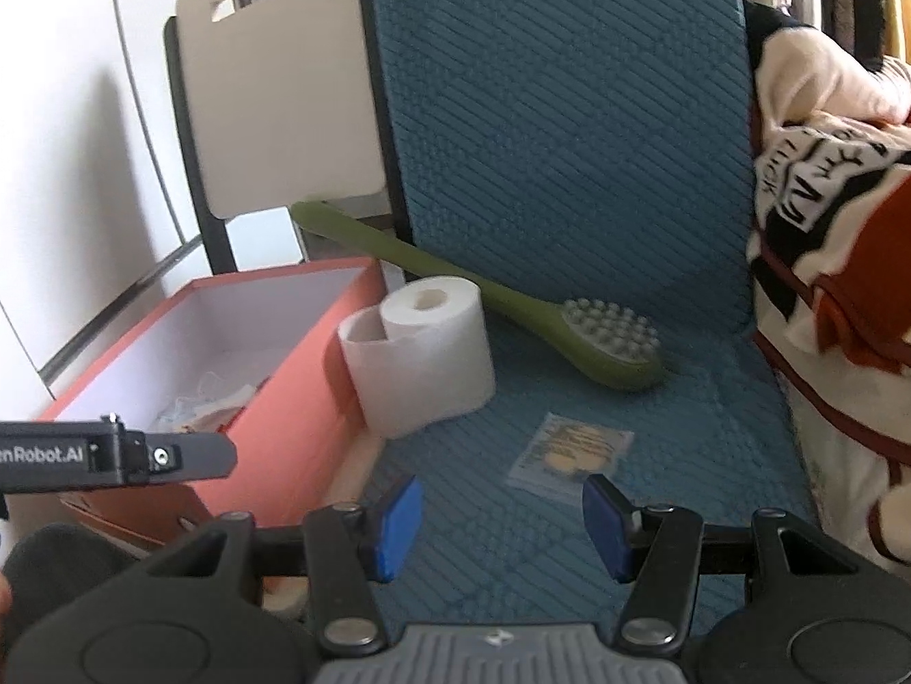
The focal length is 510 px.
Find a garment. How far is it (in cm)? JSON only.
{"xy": [904, 325], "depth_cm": 22.3}
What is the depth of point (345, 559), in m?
0.076
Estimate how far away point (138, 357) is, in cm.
49.8
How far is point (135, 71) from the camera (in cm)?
53.3
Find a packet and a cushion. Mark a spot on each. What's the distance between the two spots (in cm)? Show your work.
Packet: pixel (573, 458), depth: about 40.2 cm
Cushion: pixel (562, 147), depth: about 44.8 cm
Difference in the image plane: about 28.6 cm
Depth difference = 44.8 - 40.2 = 4.6 cm
Total distance = sqrt(difference in the image plane^2 + depth difference^2) = sqrt(28.6^2 + 4.6^2) = 29.0 cm
